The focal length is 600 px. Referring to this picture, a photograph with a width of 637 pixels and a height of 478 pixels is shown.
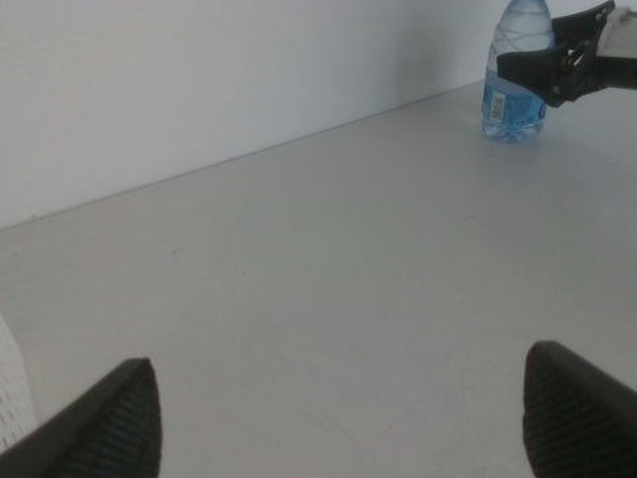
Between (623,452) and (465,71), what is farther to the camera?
(465,71)

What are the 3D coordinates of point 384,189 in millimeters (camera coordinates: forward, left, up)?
(597, -66, 50)

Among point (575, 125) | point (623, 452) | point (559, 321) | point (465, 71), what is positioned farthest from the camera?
point (465, 71)

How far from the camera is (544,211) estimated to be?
1.781 feet

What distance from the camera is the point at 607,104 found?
67.3cm

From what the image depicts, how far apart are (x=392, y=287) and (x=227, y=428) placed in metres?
0.172

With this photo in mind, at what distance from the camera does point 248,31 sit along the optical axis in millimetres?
583

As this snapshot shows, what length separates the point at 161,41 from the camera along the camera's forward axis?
556 millimetres

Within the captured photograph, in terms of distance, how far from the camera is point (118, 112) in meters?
0.581

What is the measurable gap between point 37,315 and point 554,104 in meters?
0.503

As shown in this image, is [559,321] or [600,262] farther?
[600,262]

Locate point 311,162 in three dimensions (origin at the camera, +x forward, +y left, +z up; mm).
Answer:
(651, 8, 83)

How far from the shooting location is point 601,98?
2.245 feet

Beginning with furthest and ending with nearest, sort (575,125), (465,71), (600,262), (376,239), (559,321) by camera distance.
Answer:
(465,71), (575,125), (376,239), (600,262), (559,321)

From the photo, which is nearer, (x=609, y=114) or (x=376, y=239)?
(x=376, y=239)

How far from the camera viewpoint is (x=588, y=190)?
55.8cm

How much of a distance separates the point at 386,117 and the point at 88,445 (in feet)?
2.144

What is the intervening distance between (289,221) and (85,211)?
0.720ft

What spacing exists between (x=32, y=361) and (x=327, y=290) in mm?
236

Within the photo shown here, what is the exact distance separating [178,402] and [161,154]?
290mm

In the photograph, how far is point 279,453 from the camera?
1.271 feet

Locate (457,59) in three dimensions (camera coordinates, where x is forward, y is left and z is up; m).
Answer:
(0.707, -0.164, 0.212)

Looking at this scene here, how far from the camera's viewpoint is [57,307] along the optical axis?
52.0 centimetres
